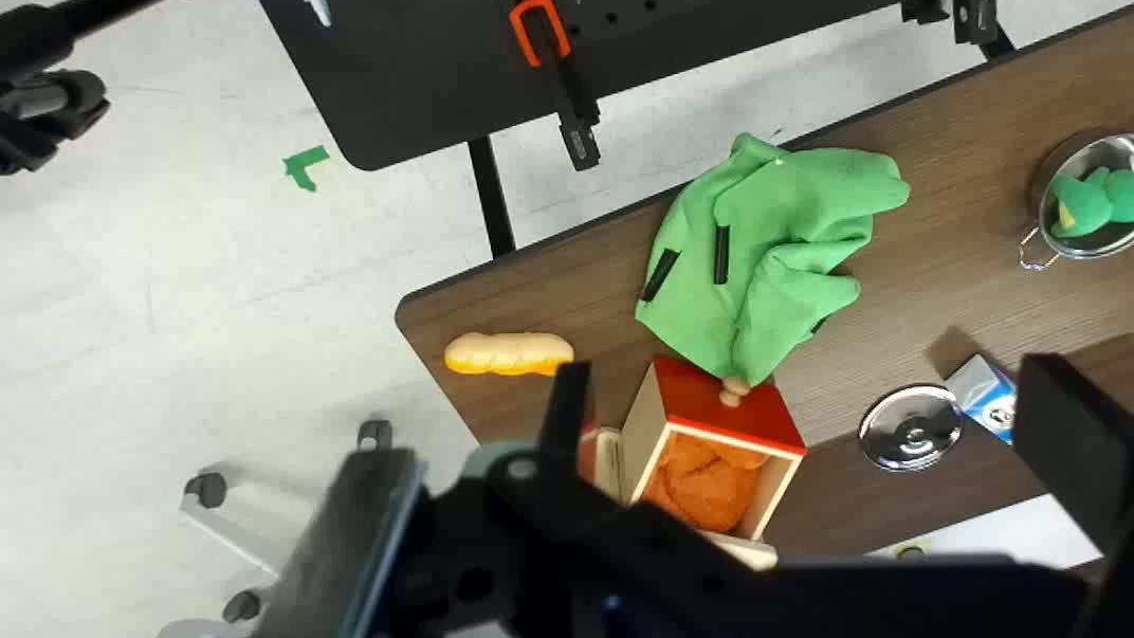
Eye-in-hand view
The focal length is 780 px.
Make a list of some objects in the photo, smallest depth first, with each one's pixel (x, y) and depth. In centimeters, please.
- green plush toy: [1084, 205]; 57.1 cm
- green cloth: [757, 237]; 58.0 cm
- red wooden box: [674, 396]; 60.6 cm
- yellow bread toy: [518, 353]; 60.9 cm
- orange cloth: [703, 484]; 63.3 cm
- blue white box: [983, 392]; 64.5 cm
- silver pot lid: [910, 429]; 70.1 cm
- green tape piece: [296, 165]; 126.2 cm

